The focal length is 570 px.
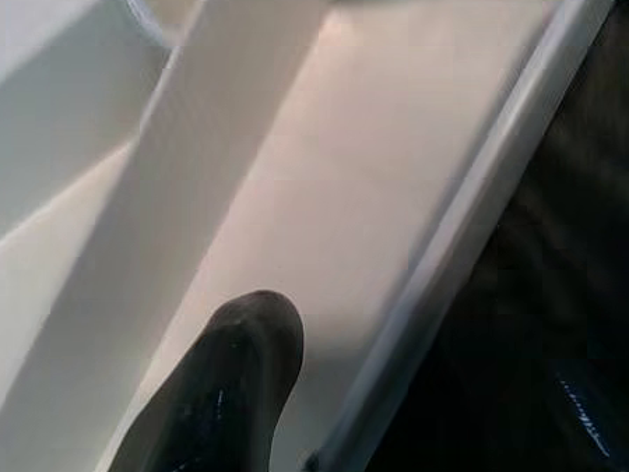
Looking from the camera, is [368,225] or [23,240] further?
[23,240]

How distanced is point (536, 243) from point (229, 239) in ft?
0.269

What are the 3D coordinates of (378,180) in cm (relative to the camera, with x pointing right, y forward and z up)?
(1.6, 14.2, 1.4)

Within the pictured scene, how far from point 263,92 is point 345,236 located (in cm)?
5.1

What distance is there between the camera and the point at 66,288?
0.141 m

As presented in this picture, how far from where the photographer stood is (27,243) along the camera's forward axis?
0.215 metres

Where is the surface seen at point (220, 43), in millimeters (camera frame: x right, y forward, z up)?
(-25, 150, 50)

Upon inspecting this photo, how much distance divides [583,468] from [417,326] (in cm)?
3.7

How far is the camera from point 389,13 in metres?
0.162

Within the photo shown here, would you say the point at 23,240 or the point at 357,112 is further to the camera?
the point at 23,240

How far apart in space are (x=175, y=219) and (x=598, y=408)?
116 mm

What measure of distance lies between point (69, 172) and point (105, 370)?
92 millimetres

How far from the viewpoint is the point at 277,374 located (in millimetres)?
81

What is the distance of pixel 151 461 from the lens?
6.0 cm

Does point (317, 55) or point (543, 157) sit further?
point (317, 55)

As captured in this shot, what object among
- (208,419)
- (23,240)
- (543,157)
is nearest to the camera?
(208,419)

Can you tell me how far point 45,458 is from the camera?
0.144m

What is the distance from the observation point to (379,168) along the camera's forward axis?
5.66 inches

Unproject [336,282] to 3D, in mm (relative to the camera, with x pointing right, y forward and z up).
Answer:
(5, 135, -11)

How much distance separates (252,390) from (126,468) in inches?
0.67

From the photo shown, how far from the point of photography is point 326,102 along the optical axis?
0.160 metres

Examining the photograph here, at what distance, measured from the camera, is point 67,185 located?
0.698 ft

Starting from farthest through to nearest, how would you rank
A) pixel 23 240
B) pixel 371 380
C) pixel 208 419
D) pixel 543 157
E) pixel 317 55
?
pixel 23 240 → pixel 317 55 → pixel 543 157 → pixel 371 380 → pixel 208 419
